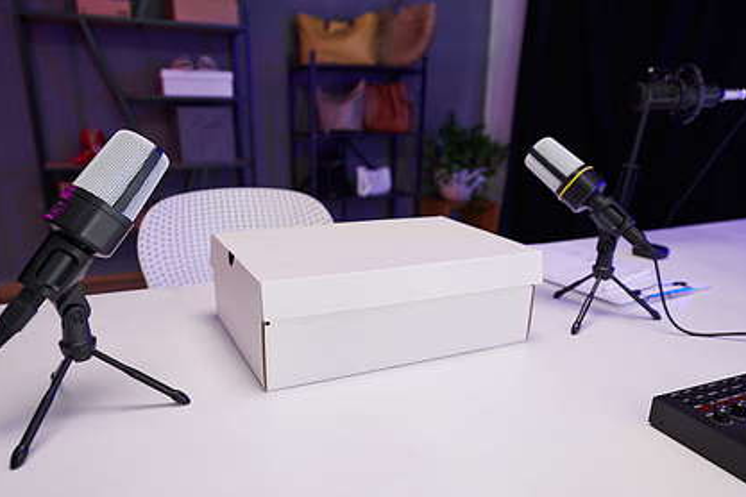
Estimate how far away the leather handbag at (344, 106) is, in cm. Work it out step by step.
Edges: (360, 79), (360, 131)
Actual span: about 29.5 cm
Span in pixels = 131 - 79 = 52 px
Focal length: about 530 px
Distance from the camera = focal length * actual span / span in pixels = 530 * 29.5 / 52 = 300.7 cm
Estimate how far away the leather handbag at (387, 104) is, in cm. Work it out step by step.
Edges: (387, 83), (387, 132)
Actual span: about 29.4 cm
Span in pixels = 132 - 83 = 49 px
Distance from the camera = focal length * actual span / span in pixels = 530 * 29.4 / 49 = 318.0 cm
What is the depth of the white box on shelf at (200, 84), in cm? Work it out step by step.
Edges: (161, 82), (233, 84)
Actual span: about 36.2 cm
Span in pixels = sqrt((233 - 161)^2 + (84 - 82)^2) = 72 px
Distance from the camera = focal length * actual span / span in pixels = 530 * 36.2 / 72 = 266.5 cm
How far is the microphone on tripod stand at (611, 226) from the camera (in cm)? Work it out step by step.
Edges: (534, 143), (578, 331)
Actual span: about 30.8 cm
Span in pixels = sqrt((578 - 534)^2 + (331 - 143)^2) = 193 px
Distance from the camera = focal length * actual span / span in pixels = 530 * 30.8 / 193 = 84.6 cm
